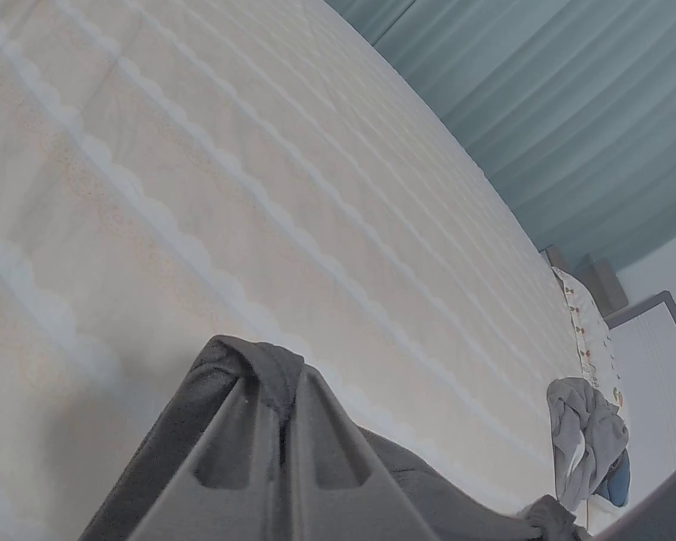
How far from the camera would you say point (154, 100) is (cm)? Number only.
17.5
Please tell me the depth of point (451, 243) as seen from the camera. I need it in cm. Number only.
45.5
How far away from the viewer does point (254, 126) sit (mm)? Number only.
244
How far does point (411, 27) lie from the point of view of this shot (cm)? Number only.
100.1
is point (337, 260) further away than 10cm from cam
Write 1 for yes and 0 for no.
1
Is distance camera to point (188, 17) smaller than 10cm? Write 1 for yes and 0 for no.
0
